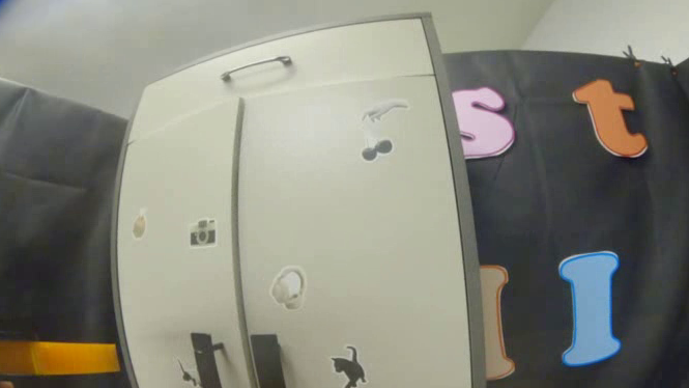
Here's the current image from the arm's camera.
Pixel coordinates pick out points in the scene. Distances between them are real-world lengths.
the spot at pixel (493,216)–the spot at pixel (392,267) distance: 0.411 metres
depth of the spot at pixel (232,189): 0.393 metres
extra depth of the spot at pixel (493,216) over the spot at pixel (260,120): 0.220 metres
